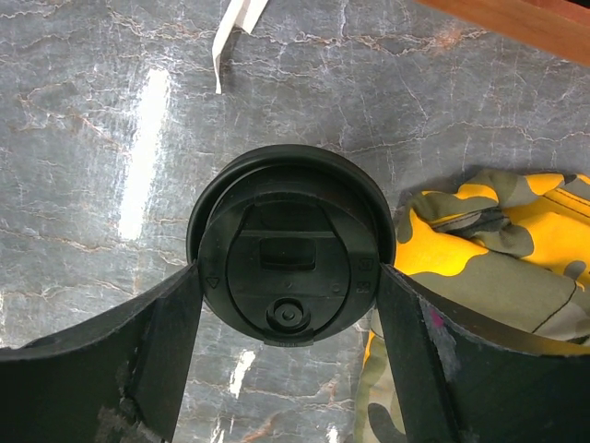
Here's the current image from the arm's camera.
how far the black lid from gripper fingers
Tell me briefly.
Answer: Around 1.7 centimetres, I'd say.
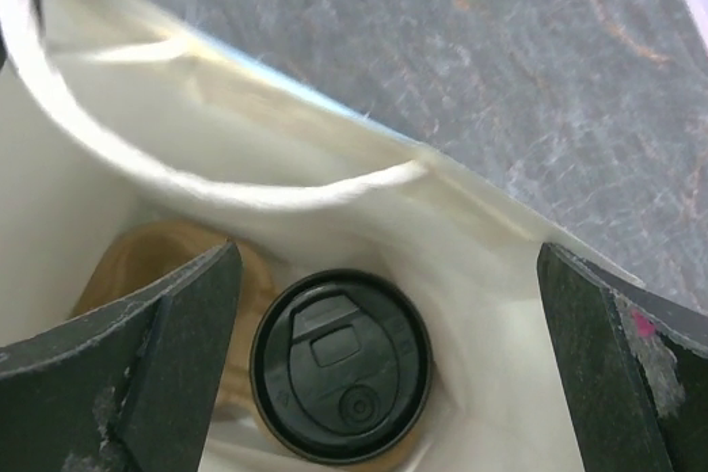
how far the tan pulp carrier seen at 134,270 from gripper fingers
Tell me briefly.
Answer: Around 23.0 centimetres, I'd say.
